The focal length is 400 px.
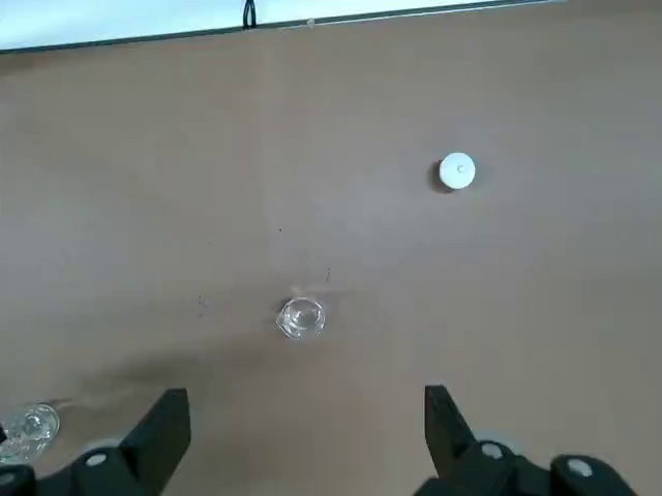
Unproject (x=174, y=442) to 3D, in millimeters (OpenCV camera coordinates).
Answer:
(-52, 64, 131)

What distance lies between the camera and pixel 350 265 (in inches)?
23.80

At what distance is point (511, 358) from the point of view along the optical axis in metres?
0.61

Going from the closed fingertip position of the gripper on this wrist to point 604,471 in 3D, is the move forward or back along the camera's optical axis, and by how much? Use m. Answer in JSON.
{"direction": "back", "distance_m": 0.068}

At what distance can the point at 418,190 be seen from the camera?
603 millimetres

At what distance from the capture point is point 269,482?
0.61 m

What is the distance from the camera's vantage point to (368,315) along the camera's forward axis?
0.61 metres

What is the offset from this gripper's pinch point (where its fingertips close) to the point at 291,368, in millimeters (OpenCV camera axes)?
(-54, 126, 451)

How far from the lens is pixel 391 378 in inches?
23.95

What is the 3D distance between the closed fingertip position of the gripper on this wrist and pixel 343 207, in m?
0.46

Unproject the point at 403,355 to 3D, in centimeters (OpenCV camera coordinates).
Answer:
(10.9, 16.2, 60.8)

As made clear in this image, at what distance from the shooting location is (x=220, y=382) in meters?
0.61

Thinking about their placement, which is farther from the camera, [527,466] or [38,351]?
[38,351]

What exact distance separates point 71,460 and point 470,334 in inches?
25.02

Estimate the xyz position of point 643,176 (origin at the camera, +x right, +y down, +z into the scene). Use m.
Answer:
(0.476, -0.112, 0.607)

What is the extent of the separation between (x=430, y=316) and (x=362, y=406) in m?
0.17

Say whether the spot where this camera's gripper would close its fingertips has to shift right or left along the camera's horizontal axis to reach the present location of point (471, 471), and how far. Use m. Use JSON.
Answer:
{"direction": "right", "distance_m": 0.040}

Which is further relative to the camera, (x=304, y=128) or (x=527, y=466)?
(x=304, y=128)

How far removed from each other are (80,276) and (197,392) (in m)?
0.25

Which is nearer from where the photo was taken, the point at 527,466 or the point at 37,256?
the point at 527,466

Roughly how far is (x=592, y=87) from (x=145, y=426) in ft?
2.38

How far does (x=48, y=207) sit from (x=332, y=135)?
1.444ft

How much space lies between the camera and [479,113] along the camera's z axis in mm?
602

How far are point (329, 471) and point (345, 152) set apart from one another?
48.8 centimetres

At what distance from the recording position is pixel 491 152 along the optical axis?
1.981 ft
